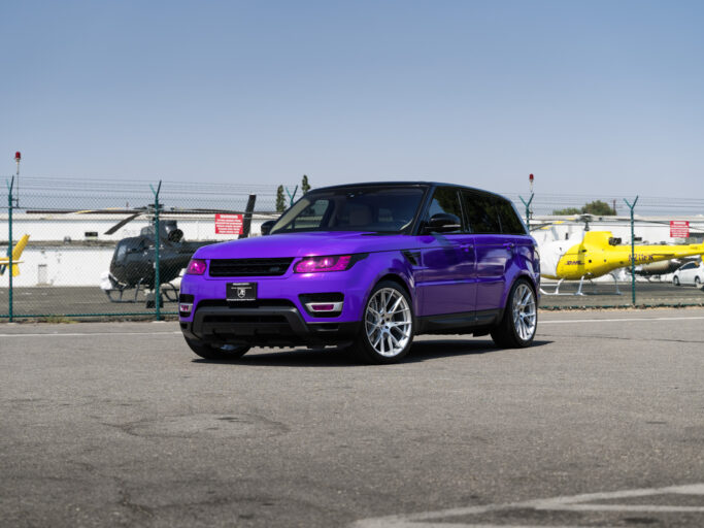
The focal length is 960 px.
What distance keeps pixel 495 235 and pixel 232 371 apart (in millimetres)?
3913

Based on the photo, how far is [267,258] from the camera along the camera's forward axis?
29.6 feet

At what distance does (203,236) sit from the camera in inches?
2608

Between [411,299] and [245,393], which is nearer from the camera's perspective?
[245,393]

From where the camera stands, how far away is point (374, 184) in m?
10.6

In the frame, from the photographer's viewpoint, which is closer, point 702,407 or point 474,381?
point 702,407

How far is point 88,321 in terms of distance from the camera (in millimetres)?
17363

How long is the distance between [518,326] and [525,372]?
2.87 m

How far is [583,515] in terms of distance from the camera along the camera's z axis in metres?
3.69

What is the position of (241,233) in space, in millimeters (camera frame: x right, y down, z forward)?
(-2379, -656, 20674)

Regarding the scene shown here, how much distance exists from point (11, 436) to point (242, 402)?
5.74 feet

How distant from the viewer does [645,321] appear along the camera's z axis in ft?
54.7

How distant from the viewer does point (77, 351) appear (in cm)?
1077

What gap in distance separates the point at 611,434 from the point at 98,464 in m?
2.80

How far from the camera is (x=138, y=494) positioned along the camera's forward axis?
4.03 m

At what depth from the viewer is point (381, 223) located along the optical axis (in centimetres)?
1008

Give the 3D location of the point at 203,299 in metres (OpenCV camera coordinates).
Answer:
(-1.44, 0.35, 9.31)

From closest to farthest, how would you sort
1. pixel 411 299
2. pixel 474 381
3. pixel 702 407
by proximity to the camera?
1. pixel 702 407
2. pixel 474 381
3. pixel 411 299

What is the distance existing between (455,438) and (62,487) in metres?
2.15

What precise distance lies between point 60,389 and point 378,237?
351cm

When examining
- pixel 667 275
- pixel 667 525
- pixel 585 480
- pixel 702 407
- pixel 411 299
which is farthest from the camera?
pixel 667 275

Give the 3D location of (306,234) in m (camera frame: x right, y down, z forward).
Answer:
(-0.46, -0.30, 9.72)

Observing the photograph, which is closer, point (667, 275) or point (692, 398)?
point (692, 398)
